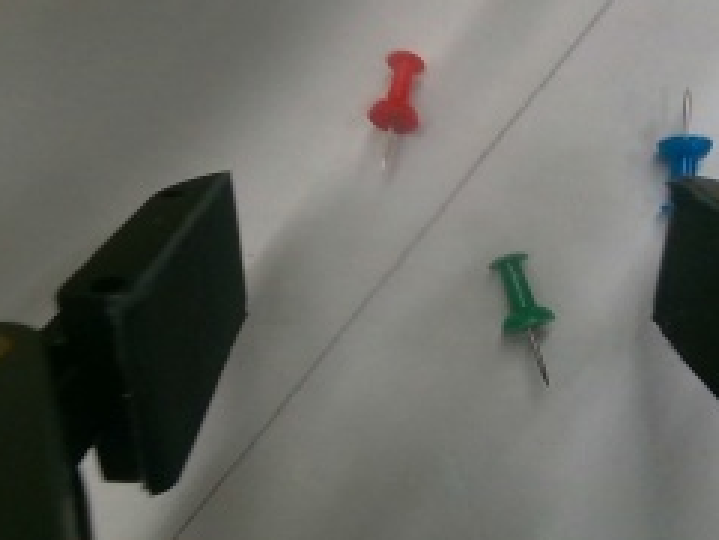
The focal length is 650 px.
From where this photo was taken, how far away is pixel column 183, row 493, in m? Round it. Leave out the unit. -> 0.11
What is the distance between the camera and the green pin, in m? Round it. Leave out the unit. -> 0.11
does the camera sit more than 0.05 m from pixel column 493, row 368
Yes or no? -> yes
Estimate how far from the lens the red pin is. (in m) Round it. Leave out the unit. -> 0.12
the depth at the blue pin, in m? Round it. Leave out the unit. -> 0.11
